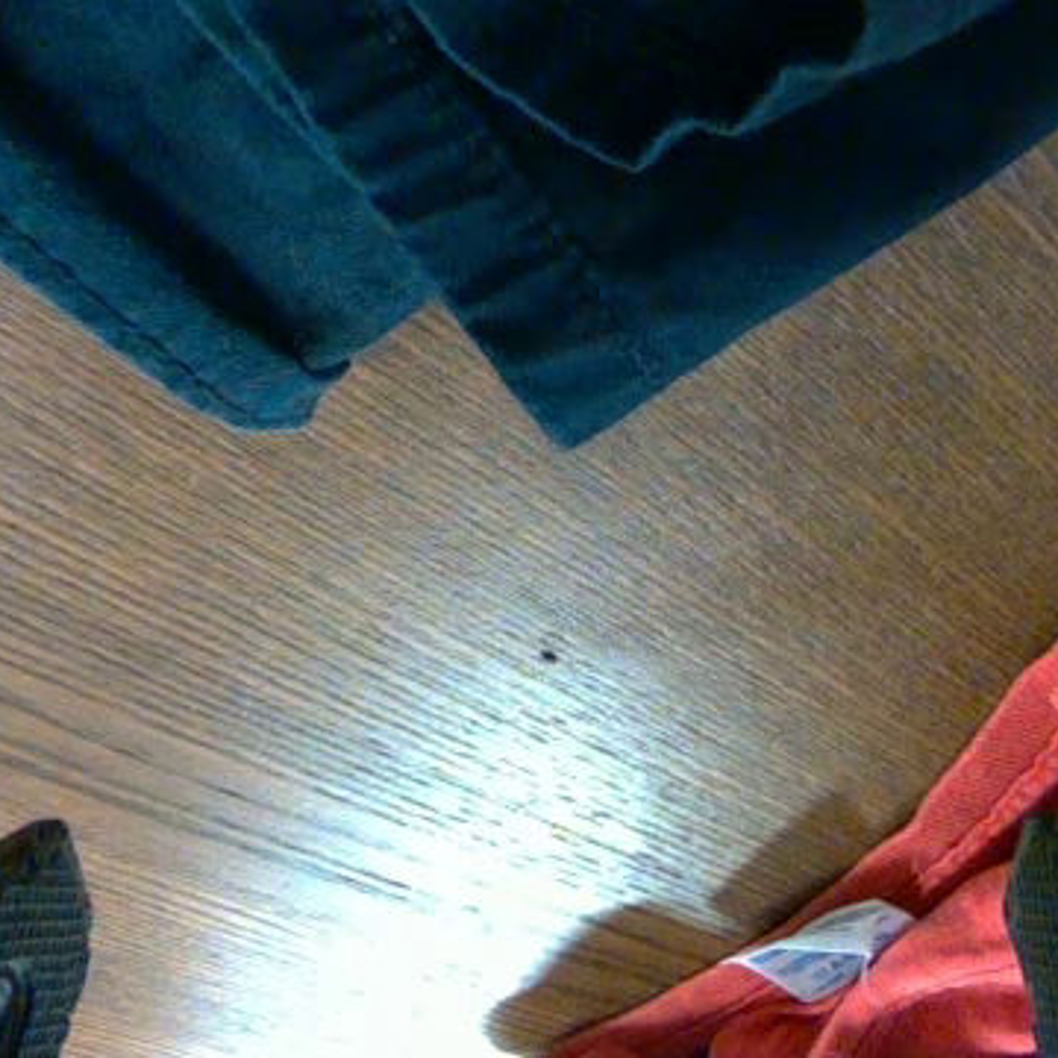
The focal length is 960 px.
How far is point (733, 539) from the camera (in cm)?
15.6
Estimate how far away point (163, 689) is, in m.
0.15
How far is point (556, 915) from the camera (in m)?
0.20
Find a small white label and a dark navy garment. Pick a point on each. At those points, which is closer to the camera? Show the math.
Small white label: pixel (818, 959), depth ≈ 20.3 cm
Dark navy garment: pixel (254, 171), depth ≈ 9.0 cm
Comparison: 9.0 < 20.3
Closer to the camera: dark navy garment
